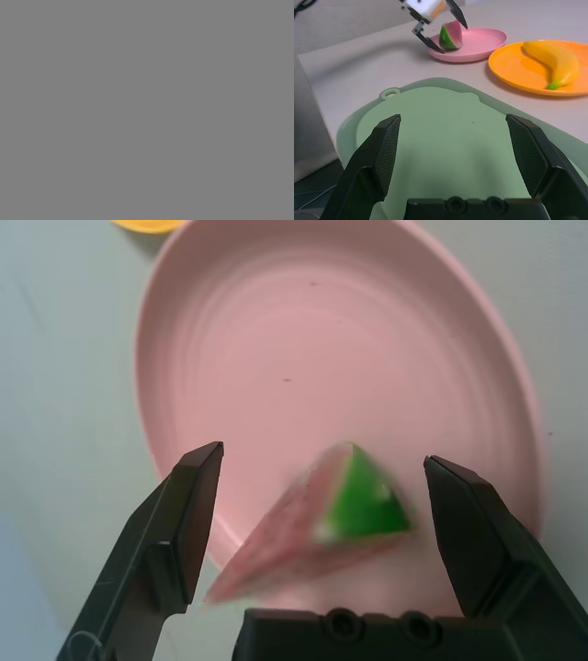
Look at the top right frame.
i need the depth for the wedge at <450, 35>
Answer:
40.3 centimeters
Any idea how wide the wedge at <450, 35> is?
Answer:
5.6 centimeters
